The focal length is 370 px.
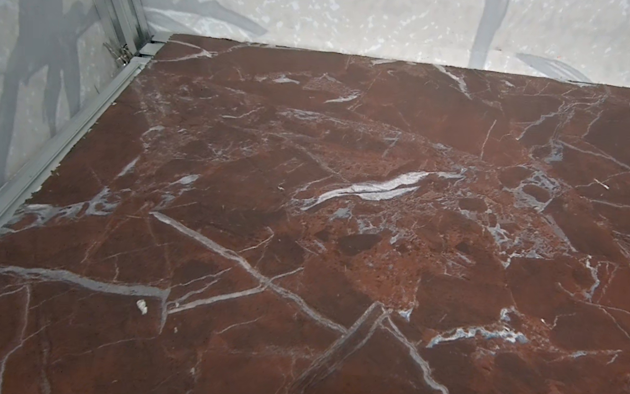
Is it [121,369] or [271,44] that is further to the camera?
[271,44]

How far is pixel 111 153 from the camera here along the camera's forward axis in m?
0.284

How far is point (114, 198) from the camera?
255 mm

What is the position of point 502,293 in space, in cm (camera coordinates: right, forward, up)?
(11.0, 20.4, -5.3)

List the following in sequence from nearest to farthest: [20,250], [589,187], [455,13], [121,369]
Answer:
[121,369], [20,250], [589,187], [455,13]

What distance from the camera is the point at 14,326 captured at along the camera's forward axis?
0.197m

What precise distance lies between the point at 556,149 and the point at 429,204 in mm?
138

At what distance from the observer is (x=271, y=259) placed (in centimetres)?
22.2

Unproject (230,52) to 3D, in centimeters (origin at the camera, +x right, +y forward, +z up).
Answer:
(-8.1, 38.9, 13.4)

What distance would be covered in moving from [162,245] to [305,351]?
0.344 ft

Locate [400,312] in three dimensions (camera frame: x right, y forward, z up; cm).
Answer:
(4.8, 19.8, -5.9)

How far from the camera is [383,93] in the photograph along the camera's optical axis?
0.344m

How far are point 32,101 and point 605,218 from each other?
0.469 m

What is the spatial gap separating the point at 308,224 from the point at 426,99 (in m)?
0.179

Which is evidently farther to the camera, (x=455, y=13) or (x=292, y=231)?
(x=455, y=13)

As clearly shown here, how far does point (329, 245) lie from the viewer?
0.228 m

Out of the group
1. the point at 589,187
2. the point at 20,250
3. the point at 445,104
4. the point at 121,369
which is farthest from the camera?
the point at 445,104

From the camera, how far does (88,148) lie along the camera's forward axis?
0.287 m

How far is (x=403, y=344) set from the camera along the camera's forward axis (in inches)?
7.29

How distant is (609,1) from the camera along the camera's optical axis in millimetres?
356

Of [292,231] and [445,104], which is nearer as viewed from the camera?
[292,231]

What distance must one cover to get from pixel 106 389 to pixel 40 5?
1.060 ft

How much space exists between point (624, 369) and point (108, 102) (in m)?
0.414
